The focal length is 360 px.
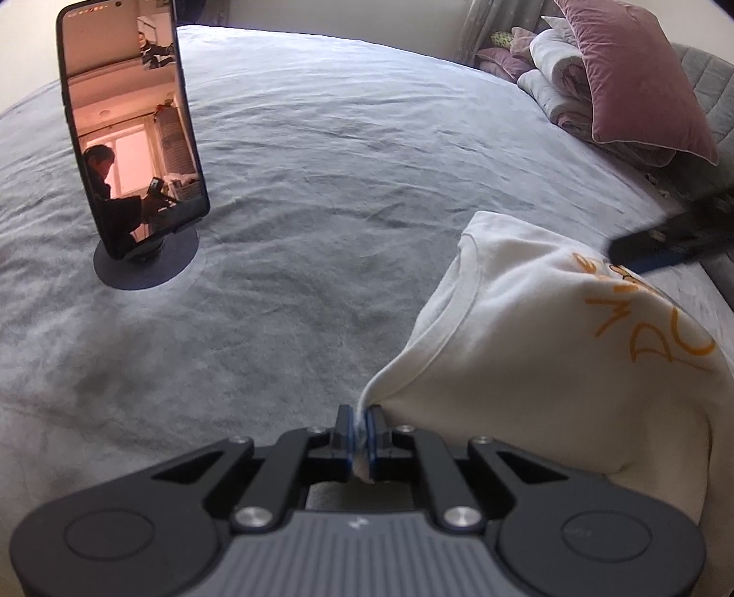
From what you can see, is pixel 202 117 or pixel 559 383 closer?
pixel 559 383

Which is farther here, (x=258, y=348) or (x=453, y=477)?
(x=258, y=348)

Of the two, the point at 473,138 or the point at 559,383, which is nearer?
the point at 559,383

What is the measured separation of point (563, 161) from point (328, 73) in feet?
1.658

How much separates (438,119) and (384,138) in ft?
0.611

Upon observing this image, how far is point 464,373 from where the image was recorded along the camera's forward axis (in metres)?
0.144

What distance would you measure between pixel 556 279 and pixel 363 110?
1.455 feet

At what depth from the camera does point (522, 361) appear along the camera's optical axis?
141mm

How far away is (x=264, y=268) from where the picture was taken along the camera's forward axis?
0.227 meters

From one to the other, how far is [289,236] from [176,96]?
5.10 inches

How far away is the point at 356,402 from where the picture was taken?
0.175 meters

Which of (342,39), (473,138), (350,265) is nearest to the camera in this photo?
(350,265)

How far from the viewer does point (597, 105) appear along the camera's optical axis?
712 mm

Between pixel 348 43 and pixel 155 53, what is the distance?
1.274 meters

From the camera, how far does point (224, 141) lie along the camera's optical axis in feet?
1.115

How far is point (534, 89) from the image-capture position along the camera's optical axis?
1.029 meters

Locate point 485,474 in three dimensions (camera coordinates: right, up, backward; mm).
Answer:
(31, -44, -79)

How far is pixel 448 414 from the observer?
0.142m

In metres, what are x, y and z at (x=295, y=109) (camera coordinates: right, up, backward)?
(-0.097, 0.267, -0.441)

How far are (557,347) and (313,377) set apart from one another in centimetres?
12.1

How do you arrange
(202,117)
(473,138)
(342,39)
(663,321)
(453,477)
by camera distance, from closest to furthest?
(453,477)
(663,321)
(202,117)
(473,138)
(342,39)

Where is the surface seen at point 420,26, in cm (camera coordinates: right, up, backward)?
(36.5, 181.5, -183.9)

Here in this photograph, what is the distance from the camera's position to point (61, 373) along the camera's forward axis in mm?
141
